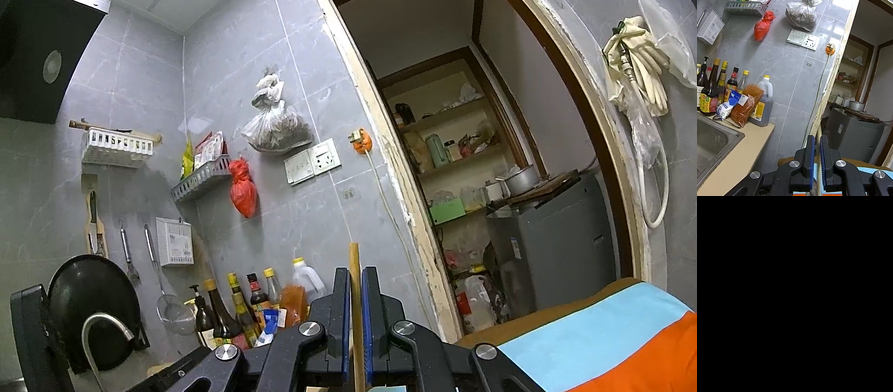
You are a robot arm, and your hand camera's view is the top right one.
farther one between the steel sink near (x=722, y=134) and the open doorway near (x=881, y=86)	The open doorway
greater camera distance (the spot at (x=843, y=177), the spot at (x=857, y=162))	The spot at (x=857, y=162)
far object the spot at (x=820, y=21) vs the spot at (x=873, y=56)	The spot at (x=873, y=56)
